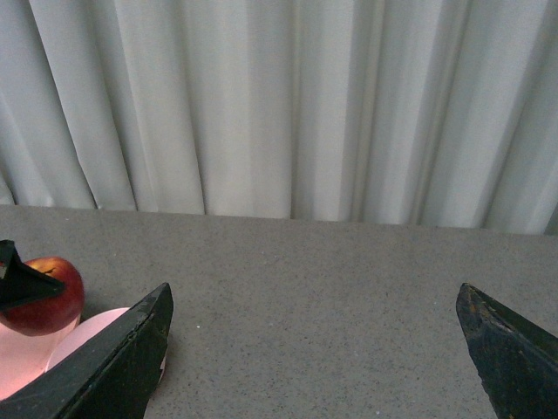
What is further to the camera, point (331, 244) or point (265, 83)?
point (331, 244)

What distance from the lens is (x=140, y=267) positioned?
1.853ft

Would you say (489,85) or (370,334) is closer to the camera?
(370,334)

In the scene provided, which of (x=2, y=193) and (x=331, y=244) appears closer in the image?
(x=331, y=244)

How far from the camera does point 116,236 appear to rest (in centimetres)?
64.1

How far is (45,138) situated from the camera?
0.63 metres

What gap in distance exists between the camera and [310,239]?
24.77 inches

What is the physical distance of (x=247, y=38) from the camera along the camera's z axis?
0.52 meters

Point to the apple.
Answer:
[59, 307]

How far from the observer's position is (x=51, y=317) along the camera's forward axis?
1.111ft

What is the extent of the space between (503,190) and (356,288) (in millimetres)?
385

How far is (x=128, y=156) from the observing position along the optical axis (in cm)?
66.9

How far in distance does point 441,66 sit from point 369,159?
0.19 m

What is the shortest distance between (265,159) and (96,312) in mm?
361

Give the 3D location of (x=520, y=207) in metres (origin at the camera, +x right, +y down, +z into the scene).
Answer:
(0.459, -0.012, 0.654)

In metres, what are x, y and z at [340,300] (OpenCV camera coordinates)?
(0.087, 0.124, 0.496)

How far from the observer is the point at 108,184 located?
0.68 m
